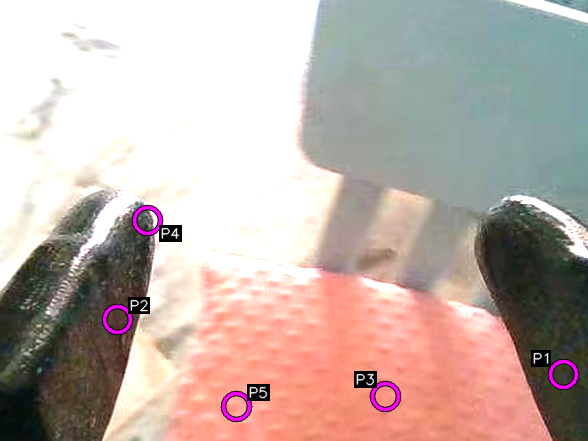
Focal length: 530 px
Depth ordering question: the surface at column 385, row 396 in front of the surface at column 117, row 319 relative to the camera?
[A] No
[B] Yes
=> [A]
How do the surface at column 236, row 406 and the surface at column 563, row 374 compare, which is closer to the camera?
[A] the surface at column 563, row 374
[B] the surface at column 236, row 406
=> [A]
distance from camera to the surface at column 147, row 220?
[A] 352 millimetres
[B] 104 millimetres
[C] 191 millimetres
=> [B]
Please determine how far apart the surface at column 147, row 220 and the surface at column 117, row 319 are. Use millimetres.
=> 27 millimetres
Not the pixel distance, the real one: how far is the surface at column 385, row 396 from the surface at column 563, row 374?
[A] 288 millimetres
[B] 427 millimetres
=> [B]
